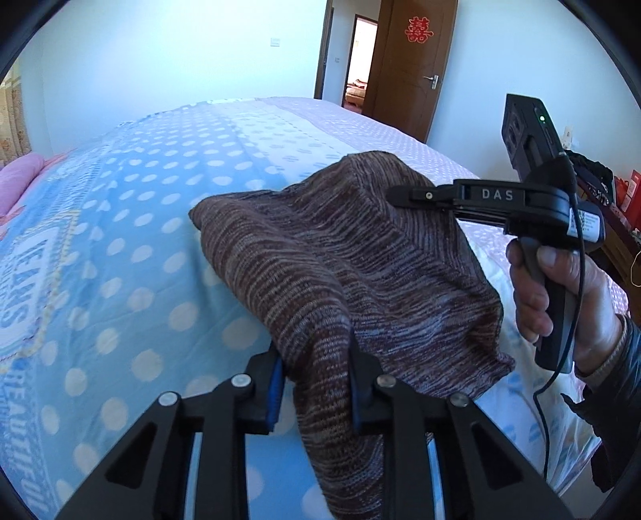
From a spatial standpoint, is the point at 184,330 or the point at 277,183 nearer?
the point at 184,330

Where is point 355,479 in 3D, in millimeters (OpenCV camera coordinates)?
(18, 90, 77)

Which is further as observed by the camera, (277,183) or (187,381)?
(277,183)

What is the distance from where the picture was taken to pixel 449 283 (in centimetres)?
15.9

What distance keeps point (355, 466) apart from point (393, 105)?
278.5 cm

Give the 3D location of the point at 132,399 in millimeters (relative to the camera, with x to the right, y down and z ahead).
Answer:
(-142, 100, 135)

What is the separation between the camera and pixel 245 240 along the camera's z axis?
13.3 centimetres

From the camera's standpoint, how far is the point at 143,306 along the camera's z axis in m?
0.195

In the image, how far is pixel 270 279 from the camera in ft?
0.371

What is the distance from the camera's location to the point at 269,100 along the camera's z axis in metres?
0.938

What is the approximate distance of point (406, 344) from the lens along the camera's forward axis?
0.462ft

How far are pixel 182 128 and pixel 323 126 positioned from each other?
439mm

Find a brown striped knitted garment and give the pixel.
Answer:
(345, 256)

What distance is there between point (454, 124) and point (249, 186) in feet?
7.308

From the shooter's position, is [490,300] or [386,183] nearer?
[490,300]

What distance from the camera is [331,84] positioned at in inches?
123.13

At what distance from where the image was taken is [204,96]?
1.449 m

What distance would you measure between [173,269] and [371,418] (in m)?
0.238

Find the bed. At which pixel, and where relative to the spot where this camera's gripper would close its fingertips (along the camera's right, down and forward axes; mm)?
[132,224], offset (-254, -104, 142)
